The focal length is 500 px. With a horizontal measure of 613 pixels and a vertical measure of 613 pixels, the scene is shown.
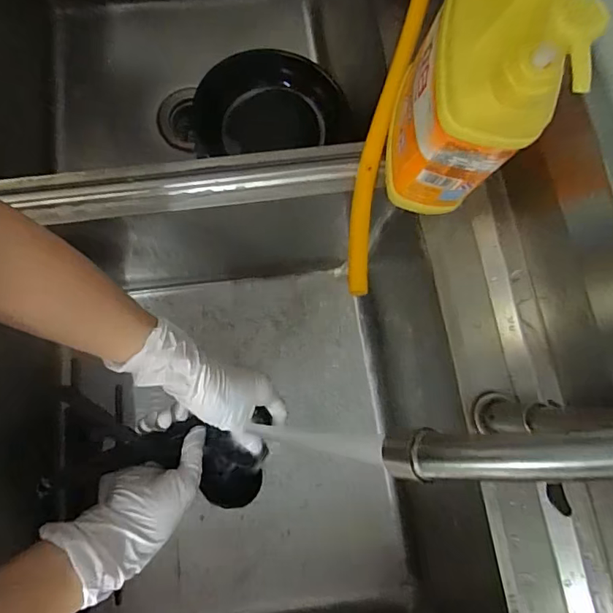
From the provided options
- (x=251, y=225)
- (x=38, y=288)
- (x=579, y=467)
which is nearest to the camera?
(x=579, y=467)

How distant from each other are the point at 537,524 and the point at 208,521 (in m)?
0.401

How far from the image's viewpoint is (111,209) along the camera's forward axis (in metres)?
0.452

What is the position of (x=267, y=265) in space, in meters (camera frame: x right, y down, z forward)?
(-0.057, -0.060, 0.708)

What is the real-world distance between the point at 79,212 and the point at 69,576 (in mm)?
301

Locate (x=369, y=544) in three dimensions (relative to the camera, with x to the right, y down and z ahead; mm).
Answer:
(80, 309, 683)

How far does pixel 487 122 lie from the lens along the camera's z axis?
0.305 meters

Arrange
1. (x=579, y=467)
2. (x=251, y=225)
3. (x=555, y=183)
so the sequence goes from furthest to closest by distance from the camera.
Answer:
(x=251, y=225) → (x=555, y=183) → (x=579, y=467)

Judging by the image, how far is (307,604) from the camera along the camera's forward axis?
0.651 meters

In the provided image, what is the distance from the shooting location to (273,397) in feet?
1.606

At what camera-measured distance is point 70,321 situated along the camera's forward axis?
35.6 centimetres

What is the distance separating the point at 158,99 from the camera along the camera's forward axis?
0.819 m

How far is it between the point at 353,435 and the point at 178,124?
0.591 metres

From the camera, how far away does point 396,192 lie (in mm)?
436

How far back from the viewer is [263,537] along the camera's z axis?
0.684 meters

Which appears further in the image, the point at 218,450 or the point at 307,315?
the point at 307,315

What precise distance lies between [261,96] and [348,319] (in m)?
0.333

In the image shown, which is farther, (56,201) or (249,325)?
(249,325)

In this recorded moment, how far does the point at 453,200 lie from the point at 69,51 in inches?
28.23

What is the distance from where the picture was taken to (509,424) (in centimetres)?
42.1

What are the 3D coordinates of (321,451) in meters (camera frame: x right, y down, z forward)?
(0.018, 0.201, 0.717)

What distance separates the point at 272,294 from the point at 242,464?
0.941 ft

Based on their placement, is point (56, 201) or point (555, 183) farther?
point (555, 183)
